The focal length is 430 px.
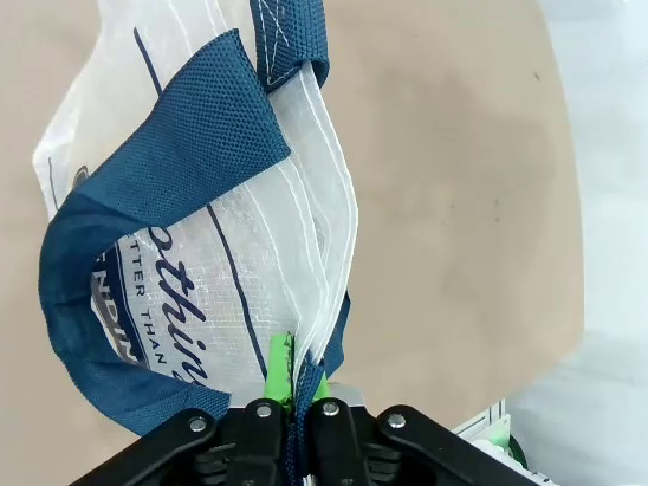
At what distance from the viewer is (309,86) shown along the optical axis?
0.115m

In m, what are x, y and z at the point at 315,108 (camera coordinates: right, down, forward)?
(-0.002, -0.038, 0.117)

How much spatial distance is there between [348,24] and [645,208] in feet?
2.680

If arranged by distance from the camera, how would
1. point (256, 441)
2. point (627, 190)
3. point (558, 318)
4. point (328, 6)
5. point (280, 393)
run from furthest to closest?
1. point (627, 190)
2. point (558, 318)
3. point (328, 6)
4. point (280, 393)
5. point (256, 441)

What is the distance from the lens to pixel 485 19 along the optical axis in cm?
50.4

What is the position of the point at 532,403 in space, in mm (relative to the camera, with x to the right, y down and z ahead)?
(604, 453, 1069)

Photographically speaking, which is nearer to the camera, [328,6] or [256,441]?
[256,441]

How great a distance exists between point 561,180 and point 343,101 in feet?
1.276

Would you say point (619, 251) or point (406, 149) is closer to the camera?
point (406, 149)

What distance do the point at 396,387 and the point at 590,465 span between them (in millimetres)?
910

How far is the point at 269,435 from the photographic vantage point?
97 mm

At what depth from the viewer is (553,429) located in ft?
3.331

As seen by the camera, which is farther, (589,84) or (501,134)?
(589,84)

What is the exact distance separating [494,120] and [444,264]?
205mm

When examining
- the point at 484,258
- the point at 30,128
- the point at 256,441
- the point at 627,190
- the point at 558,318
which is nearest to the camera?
the point at 256,441

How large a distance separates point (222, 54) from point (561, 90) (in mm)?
662

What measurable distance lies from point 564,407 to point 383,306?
34.76 inches

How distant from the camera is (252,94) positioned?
0.356 feet

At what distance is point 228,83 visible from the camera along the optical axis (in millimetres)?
108

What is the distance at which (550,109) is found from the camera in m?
0.573

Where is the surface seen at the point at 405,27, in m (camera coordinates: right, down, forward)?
(0.095, -0.248, 0.446)

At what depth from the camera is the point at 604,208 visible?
87.3 cm

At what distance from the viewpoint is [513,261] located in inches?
21.37
